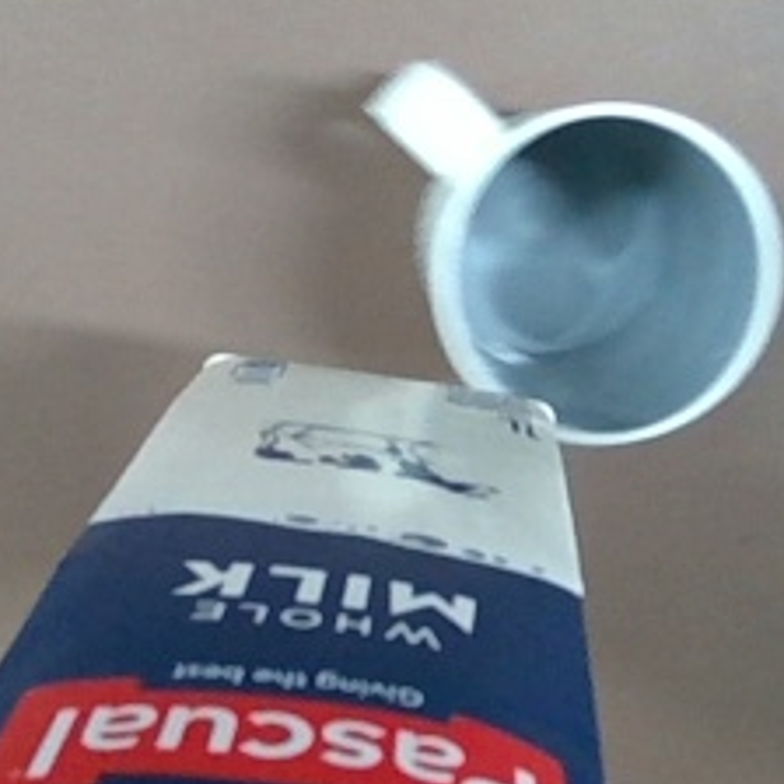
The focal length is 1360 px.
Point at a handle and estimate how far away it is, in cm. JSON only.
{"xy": [432, 113], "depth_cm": 40.0}
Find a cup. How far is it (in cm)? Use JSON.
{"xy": [603, 243], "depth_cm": 41.3}
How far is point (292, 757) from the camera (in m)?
0.117
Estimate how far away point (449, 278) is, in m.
0.396
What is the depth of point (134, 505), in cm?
16.4
